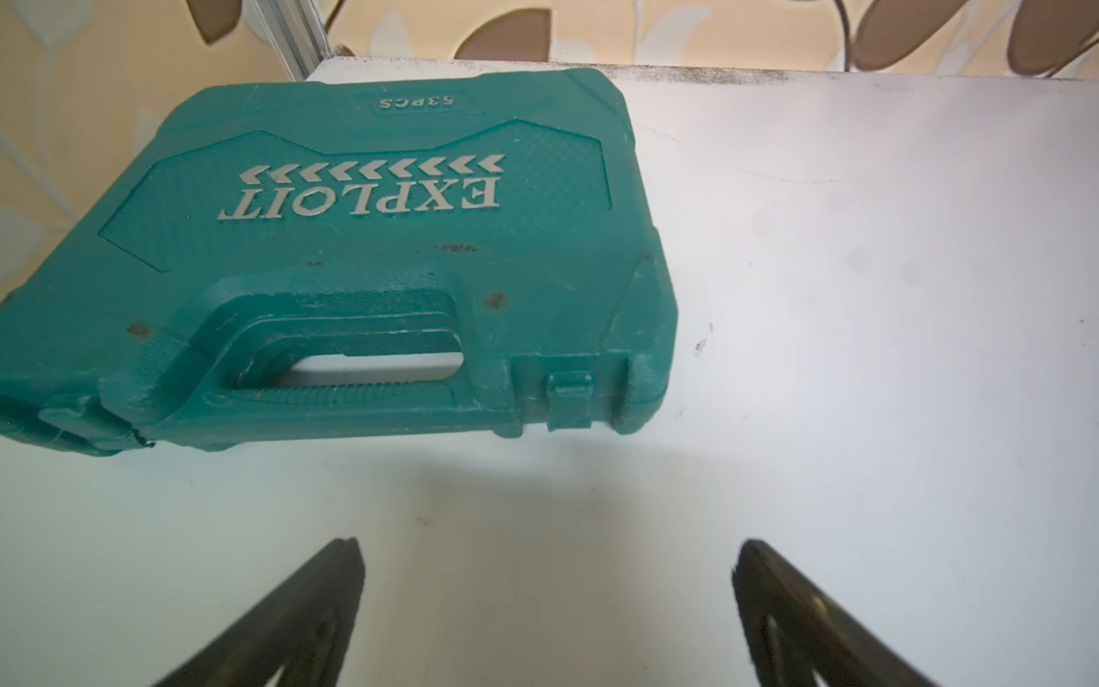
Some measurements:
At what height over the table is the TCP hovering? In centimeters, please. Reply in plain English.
The drop is 4.6 cm.
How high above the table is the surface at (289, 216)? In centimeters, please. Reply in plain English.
It's 5.5 cm up.
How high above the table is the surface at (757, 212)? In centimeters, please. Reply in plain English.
It's 0.0 cm up.
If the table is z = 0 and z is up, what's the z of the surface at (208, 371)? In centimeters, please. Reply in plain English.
It's 3.8 cm up.
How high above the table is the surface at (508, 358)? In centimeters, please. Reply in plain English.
It's 5.2 cm up.
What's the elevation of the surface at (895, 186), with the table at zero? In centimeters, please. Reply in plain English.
It's 0.0 cm up.
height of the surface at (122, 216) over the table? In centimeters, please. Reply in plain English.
It's 5.5 cm up.
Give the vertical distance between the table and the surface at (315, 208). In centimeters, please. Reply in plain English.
Its height is 5.5 cm.
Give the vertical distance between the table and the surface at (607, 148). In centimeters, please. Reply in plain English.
Its height is 5.5 cm.
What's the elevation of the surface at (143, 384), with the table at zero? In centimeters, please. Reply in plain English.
Its height is 5.0 cm.
